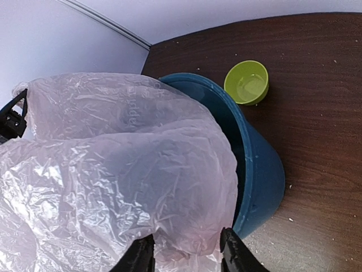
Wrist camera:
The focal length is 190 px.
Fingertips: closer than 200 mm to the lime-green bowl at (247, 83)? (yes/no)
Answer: no
